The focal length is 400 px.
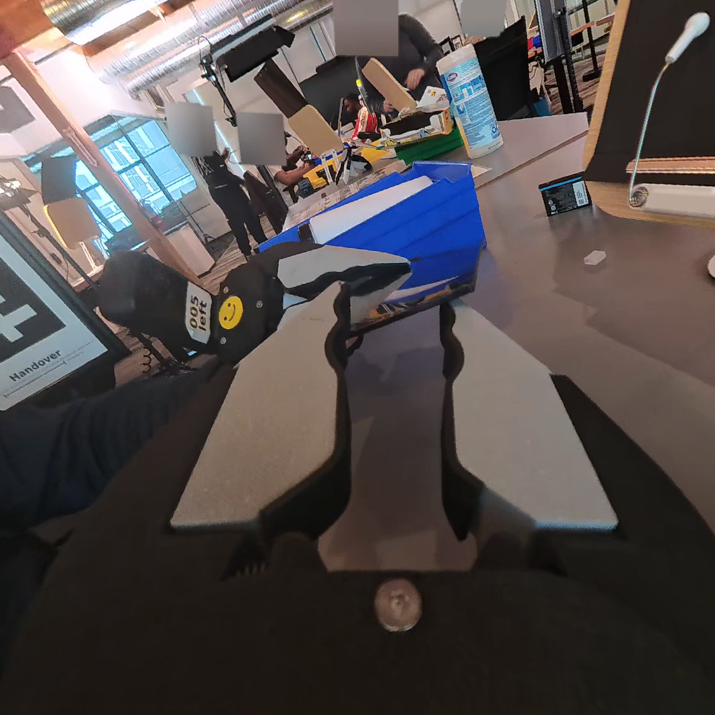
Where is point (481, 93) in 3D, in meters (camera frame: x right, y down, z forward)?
(0.268, -0.572, 0.793)

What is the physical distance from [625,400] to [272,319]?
236 mm

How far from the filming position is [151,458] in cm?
7.8

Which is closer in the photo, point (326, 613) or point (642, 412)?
point (326, 613)

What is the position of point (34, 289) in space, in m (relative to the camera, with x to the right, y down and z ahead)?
(-0.502, -0.115, 0.684)

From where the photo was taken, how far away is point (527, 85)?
6.174 ft

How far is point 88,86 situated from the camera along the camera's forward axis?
503.1 centimetres

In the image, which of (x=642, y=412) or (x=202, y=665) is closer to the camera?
(x=202, y=665)

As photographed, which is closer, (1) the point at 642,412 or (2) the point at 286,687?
(2) the point at 286,687

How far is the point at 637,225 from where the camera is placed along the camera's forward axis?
0.35 m

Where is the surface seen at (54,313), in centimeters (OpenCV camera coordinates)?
(-48.4, -7.9, 70.2)

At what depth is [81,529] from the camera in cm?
6.8

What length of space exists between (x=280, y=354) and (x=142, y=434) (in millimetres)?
384

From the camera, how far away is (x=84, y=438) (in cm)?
43.5

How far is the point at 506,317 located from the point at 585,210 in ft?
0.69

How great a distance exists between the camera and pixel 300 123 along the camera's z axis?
1837 millimetres

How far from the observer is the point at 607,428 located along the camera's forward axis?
0.248 ft

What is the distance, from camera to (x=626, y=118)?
0.23 m

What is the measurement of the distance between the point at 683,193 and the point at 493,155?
74.4cm

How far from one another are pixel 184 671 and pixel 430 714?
0.03m

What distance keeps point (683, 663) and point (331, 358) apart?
0.08 meters
